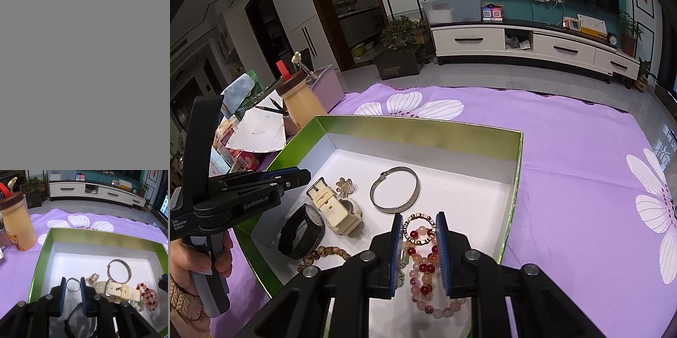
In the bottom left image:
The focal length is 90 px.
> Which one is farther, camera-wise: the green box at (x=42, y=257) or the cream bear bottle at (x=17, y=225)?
cream bear bottle
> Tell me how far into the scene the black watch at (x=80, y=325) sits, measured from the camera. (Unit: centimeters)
12
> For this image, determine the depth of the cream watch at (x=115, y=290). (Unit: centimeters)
11
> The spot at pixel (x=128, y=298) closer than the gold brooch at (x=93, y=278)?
yes
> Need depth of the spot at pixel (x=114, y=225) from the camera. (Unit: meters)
0.31
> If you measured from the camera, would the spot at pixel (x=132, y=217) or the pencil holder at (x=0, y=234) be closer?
pencil holder at (x=0, y=234)
